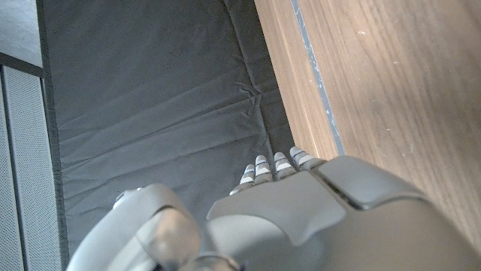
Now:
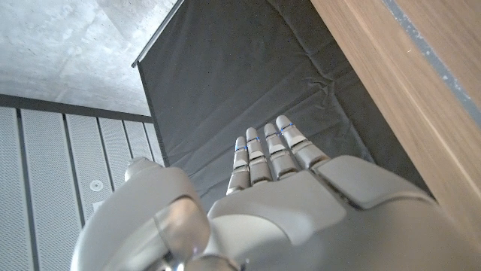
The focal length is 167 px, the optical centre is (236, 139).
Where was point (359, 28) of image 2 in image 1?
[284, 49]
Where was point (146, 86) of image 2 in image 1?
[45, 28]
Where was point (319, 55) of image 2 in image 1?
[253, 64]
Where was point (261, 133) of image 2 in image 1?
[185, 127]
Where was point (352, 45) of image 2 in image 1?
[279, 64]
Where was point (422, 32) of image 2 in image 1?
[319, 65]
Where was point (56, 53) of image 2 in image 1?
out of view
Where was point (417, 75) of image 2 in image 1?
[313, 105]
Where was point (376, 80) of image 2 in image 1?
[291, 102]
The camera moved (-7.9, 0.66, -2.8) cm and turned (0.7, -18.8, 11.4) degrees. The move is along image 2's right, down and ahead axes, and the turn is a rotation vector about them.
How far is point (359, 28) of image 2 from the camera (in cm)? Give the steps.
Match in image 1: (284, 49)
Lens distortion: small, but non-square pixels can throw off triangulation
Estimated depth ≈ 35.9 cm
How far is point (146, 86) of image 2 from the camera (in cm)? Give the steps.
Match in image 1: (45, 28)
Lens distortion: small, but non-square pixels can throw off triangulation
Estimated depth ≈ 95.2 cm
